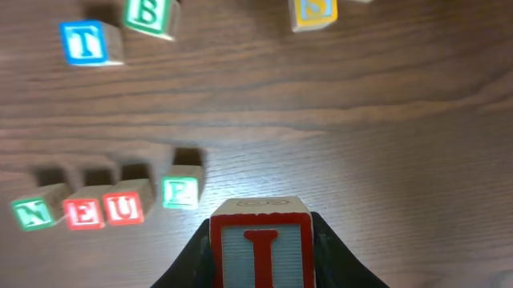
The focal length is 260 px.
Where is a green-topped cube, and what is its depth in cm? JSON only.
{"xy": [182, 181], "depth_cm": 22.0}
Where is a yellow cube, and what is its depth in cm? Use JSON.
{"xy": [314, 13], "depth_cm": 18.7}
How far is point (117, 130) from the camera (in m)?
0.239
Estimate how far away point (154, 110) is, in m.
0.235
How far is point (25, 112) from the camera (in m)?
0.235
